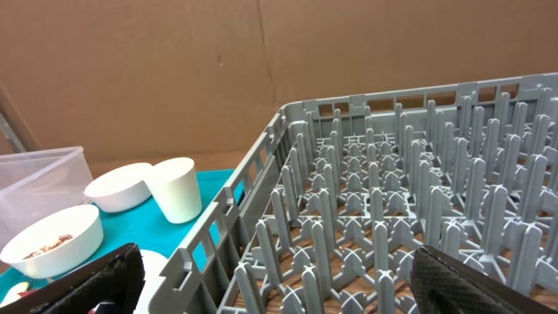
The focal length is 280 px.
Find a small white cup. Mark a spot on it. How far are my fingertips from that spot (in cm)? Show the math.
Where the fingertips would meet: pixel (275, 259), depth: about 9.5 cm
Small white cup: pixel (171, 180), depth: about 39.5 cm
Ahead = object depth - fingertip depth = 39.5 - 9.5 = 30.0 cm
Right of the fingertips: about -14.7 cm
Down from the fingertips: about -0.1 cm
Distance = sqrt(ahead^2 + right^2 + down^2) = sqrt(30.0^2 + (-14.7)^2 + (-0.1)^2) = 33.4 cm
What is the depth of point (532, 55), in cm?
47.7
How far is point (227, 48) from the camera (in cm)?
57.8
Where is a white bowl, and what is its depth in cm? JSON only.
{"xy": [76, 221], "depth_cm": 44.6}
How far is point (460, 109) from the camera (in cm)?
50.0
